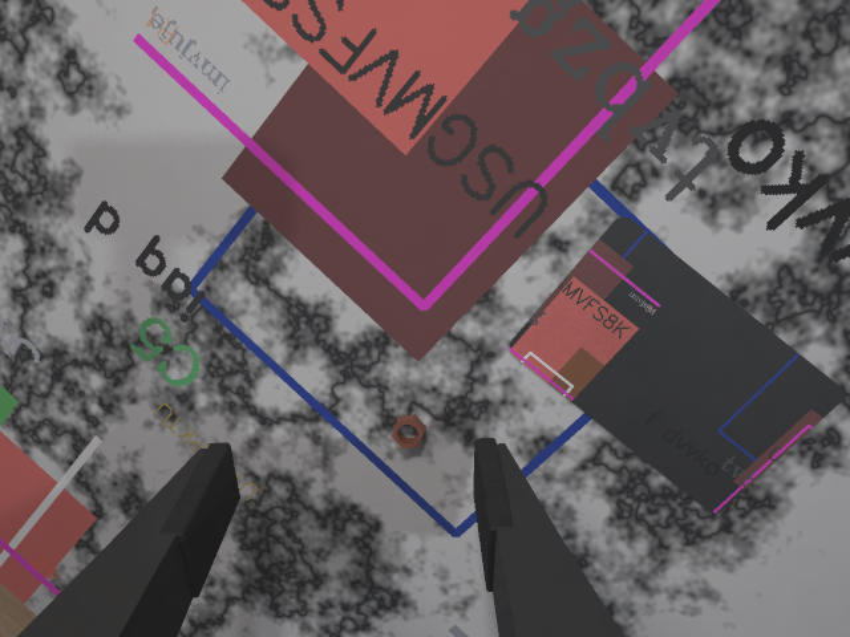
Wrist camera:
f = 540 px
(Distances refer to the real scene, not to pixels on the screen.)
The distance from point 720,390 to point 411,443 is 98 mm.
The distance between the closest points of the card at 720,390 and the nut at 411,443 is 38 mm.
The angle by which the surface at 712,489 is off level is 0 deg.
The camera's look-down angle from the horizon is 76 deg.
